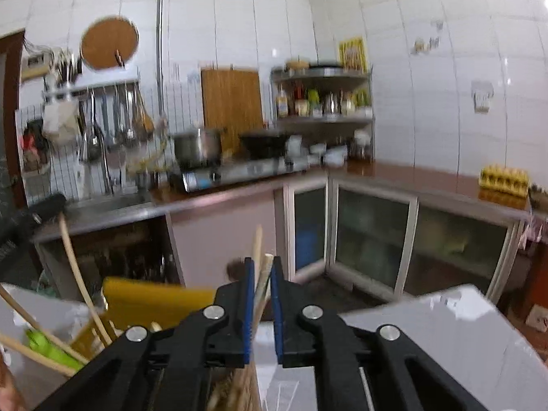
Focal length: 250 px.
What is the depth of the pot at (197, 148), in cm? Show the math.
True size ≈ 23.8 cm
Edges: (174, 152), (220, 142)
Size in pixels = √((220 − 174)² + (152 − 142)²) = 47 px
Depth = focal length × true size / size in pixels = 250 × 23.8 / 47 = 126.6 cm
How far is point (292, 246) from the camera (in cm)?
137.4
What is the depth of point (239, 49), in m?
1.561
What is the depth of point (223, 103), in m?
1.568
